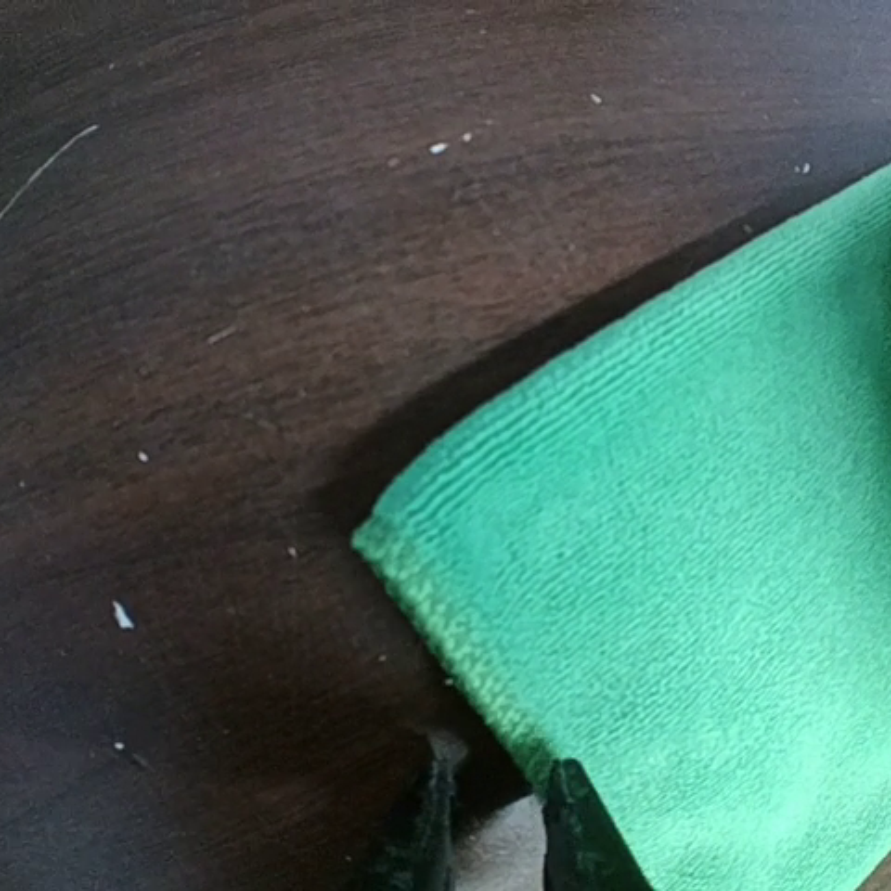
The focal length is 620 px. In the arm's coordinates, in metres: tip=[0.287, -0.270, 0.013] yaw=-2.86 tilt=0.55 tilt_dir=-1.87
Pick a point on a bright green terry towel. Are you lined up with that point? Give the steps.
Bright green terry towel: pixel (717, 565)
Where the gripper would land: (487, 775)
Offset right in the picture ≈ 0.041 m
Offset up in the picture ≈ 0.036 m
Picture right, in the arm's axes = (cos(yaw), sin(yaw)) = (cos(-2.86), sin(-2.86)) = (-0.961, -0.278)
Picture up, in the arm's axes = (-sin(yaw), cos(yaw)) = (0.278, -0.961)
Move = offset right * picture right + offset up * picture up = 0.041 * (-0.961, -0.278) + 0.036 * (0.278, -0.961) = (-0.029, -0.046) m
New position = tip + move = (0.287, -0.270) + (-0.029, -0.046) = (0.258, -0.316) m
Length of the move = sqrt((-0.029)^2 + (-0.046)^2) = 0.054 m
Lined up (within 0.02 m)? 0.054 >= 0.02, so no
